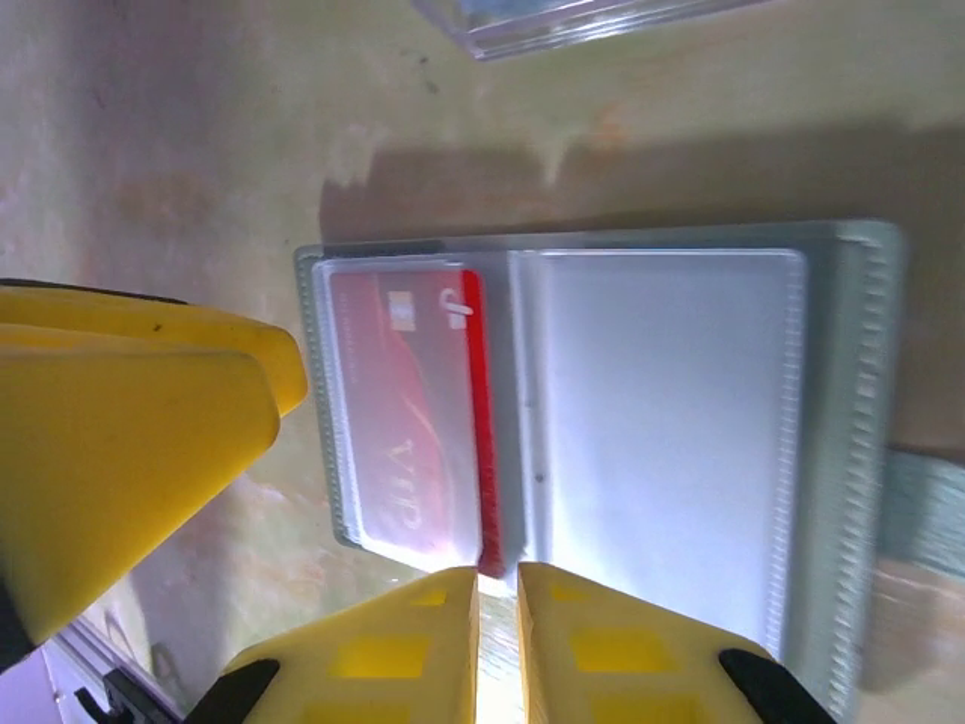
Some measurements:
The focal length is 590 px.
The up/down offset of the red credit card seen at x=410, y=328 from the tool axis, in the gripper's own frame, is 1.4 cm up.
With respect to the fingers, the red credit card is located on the left.
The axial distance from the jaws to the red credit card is 8.0 cm.
